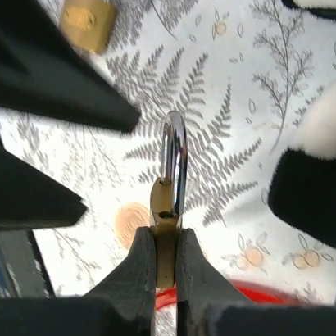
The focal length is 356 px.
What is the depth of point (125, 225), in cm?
28.9
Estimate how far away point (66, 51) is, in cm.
10.6
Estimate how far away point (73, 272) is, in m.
0.321
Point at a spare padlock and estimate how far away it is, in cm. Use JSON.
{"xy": [83, 20], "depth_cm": 27.6}
